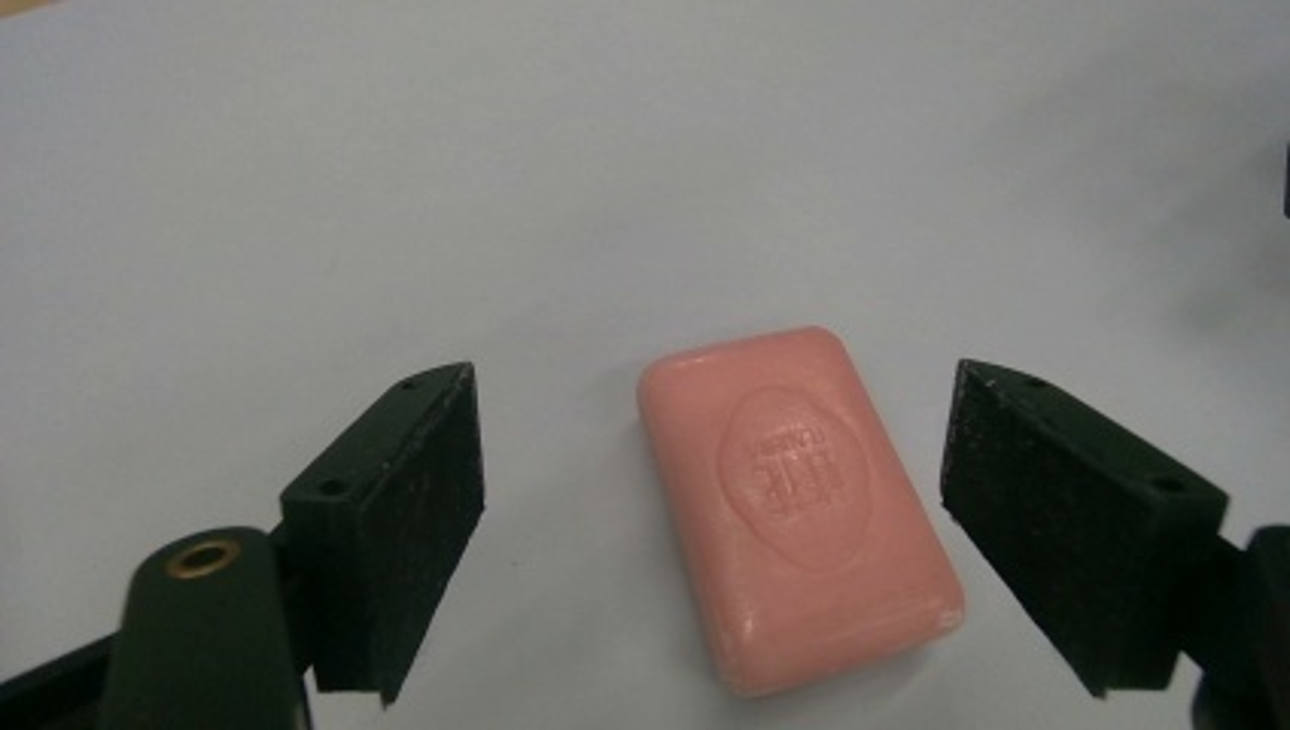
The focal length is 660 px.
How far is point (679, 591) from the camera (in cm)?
15.8
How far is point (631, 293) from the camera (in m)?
0.203
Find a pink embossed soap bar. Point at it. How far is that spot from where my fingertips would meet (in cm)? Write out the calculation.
Where the fingertips would meet: pixel (701, 409), depth ≈ 11.4 cm
Pink embossed soap bar: pixel (822, 573), depth ≈ 13.4 cm
Ahead = object depth - fingertip depth = 13.4 - 11.4 = 2.0 cm
Right of the fingertips ≈ 2.7 cm
Down from the fingertips ≈ 3.5 cm
Total distance = √(ahead² + right² + down²) = √(2.0² + 2.7² + 3.5²) = 4.9 cm
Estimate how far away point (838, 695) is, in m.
0.147
